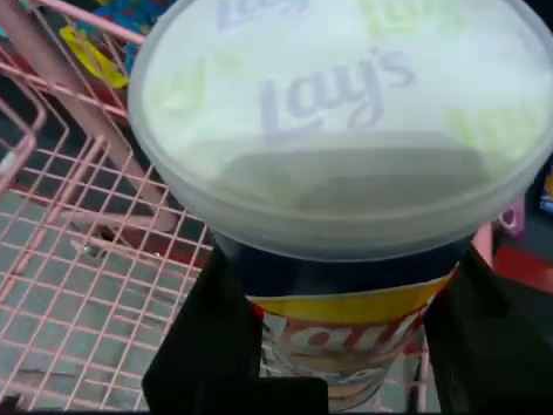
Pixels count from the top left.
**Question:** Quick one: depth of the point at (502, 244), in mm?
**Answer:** approximately 450mm

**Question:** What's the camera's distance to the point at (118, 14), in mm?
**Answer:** approximately 596mm

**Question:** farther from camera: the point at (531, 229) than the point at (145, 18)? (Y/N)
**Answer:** N

